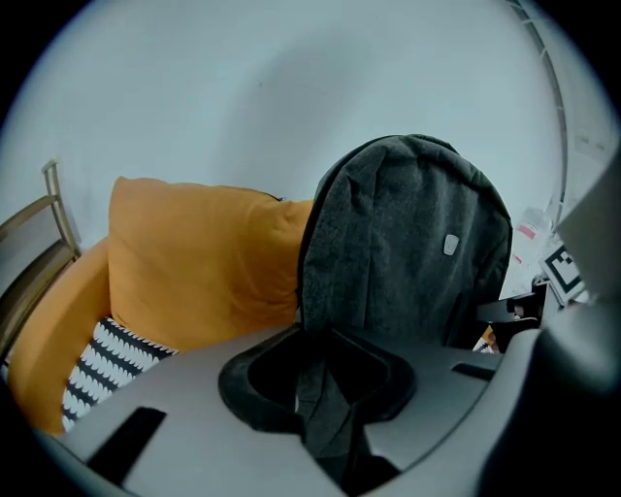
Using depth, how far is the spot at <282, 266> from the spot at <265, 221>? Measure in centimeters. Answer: About 8.4 cm apart.
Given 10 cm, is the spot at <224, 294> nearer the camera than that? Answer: no
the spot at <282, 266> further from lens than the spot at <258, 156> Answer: no
